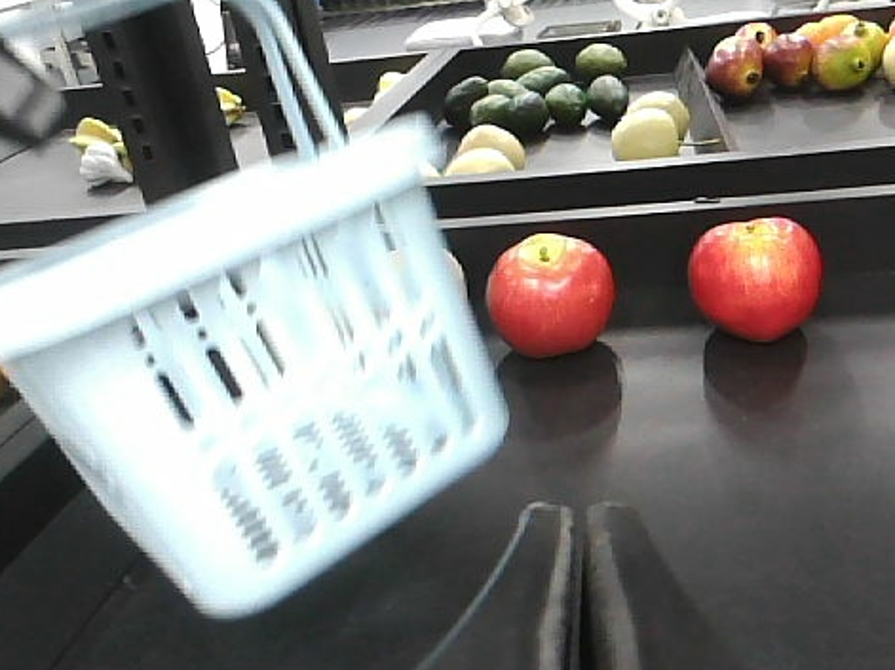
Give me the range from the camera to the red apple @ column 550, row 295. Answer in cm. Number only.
68.3
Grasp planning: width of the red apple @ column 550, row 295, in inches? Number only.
3.8
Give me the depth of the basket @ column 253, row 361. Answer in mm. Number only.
385
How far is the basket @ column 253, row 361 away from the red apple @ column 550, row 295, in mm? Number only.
321
